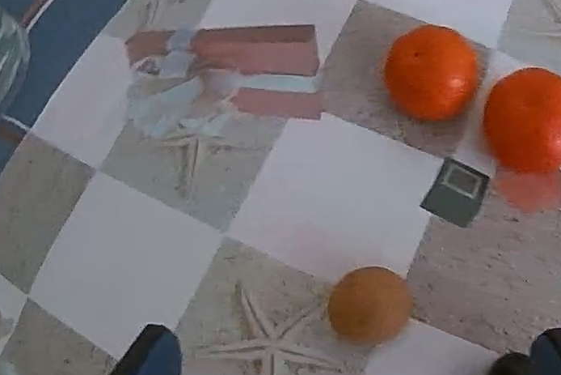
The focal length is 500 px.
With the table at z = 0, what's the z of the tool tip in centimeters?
4 cm
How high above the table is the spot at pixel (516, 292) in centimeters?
0 cm
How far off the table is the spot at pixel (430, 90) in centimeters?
2 cm
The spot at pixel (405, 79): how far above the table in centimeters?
2 cm
